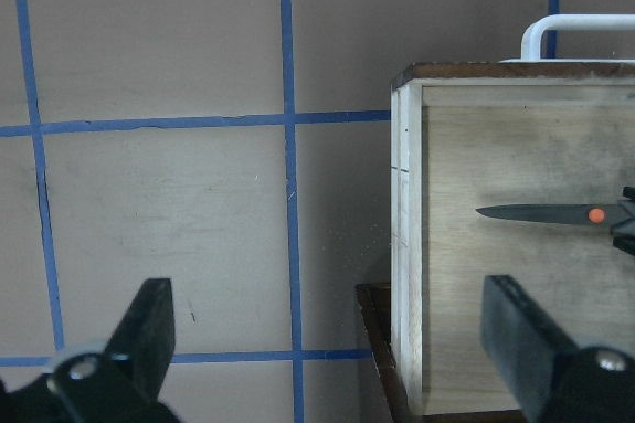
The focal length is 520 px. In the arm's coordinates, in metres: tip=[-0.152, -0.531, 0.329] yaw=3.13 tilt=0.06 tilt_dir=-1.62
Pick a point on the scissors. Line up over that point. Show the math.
Scissors: pixel (616, 218)
Spot straight below the gripper: (310, 147)
Error right in the image ~ 0.211 m
Error up in the image ~ -0.037 m
Image right, in the arm's axes = (cos(yaw), sin(yaw)) = (cos(3.13), sin(3.13)) = (-1.000, 0.012)
Image up, in the arm's axes = (-sin(yaw), cos(yaw)) = (-0.012, -1.000)
Move = error right * image right + error up * image up = 0.211 * (-1.000, 0.012) + (-0.037) * (-0.012, -1.000) = (-0.211, 0.040) m
Goal = tip + move = (-0.152, -0.531) + (-0.211, 0.040) = (-0.363, -0.491) m
Distance to move = sqrt((-0.211)**2 + 0.040**2) = 0.215 m
Lined up before the move (within 0.02 m)? 0.215 >= 0.02, so no
